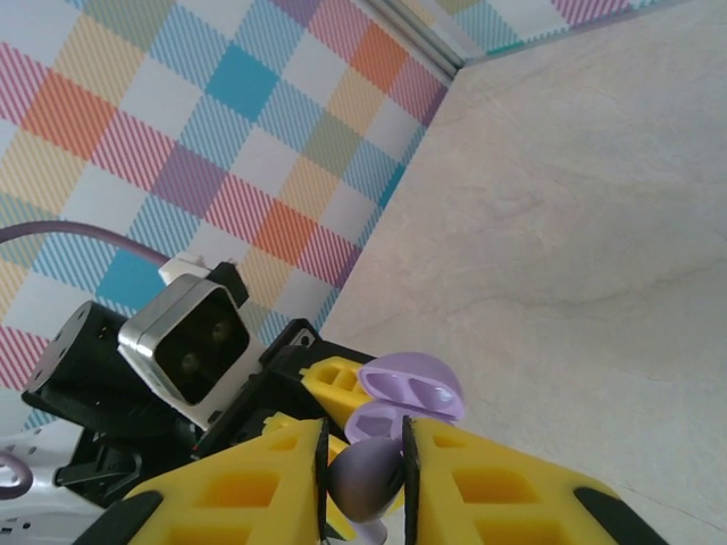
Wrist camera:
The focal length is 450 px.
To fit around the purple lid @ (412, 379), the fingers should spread 0.021m.
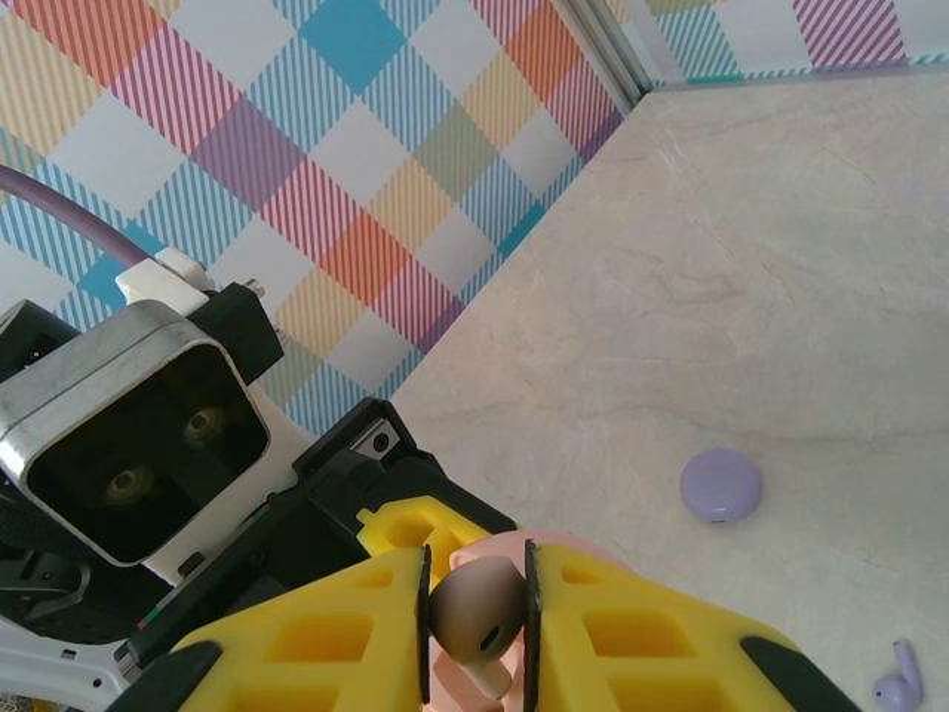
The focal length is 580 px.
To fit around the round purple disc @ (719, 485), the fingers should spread 0.048m.
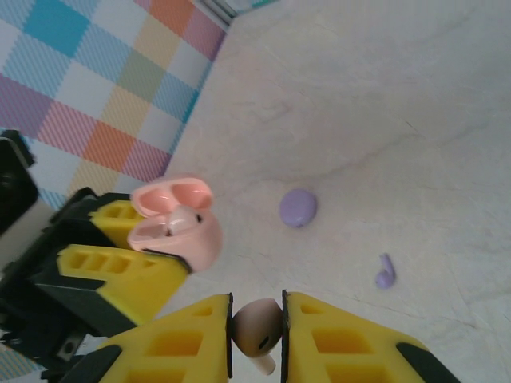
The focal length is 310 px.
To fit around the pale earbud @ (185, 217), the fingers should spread 0.011m.
